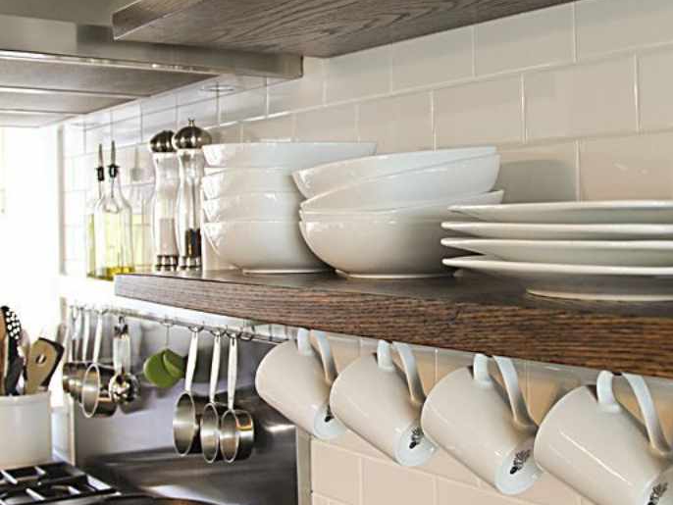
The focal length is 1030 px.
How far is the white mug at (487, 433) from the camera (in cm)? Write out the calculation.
Endpoints: (502, 357), (502, 494)
Actual size ≈ 14.3 cm
Apparent size = 494 - 357 = 137 px
Distance = focal length * actual size / apparent size = 1030 * 14.3 / 137 = 107.5 cm
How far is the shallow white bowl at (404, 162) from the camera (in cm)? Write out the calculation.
Endpoints: (299, 192), (492, 146)
Actual size ≈ 20.8 cm
Apparent size = sqrt((492 - 299)^2 + (192 - 146)^2) = 198 px
Distance = focal length * actual size / apparent size = 1030 * 20.8 / 198 = 108.2 cm
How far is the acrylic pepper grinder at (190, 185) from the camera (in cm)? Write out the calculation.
Endpoints: (191, 120), (191, 270)
Actual size ≈ 28.4 cm
Apparent size = 270 - 120 = 150 px
Distance = focal length * actual size / apparent size = 1030 * 28.4 / 150 = 195.0 cm
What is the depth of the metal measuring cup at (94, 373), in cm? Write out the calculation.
Endpoints: (100, 313), (112, 414)
Actual size ≈ 24.1 cm
Apparent size = sqrt((112 - 100)^2 + (414 - 313)^2) = 102 px
Distance = focal length * actual size / apparent size = 1030 * 24.1 / 102 = 243.4 cm
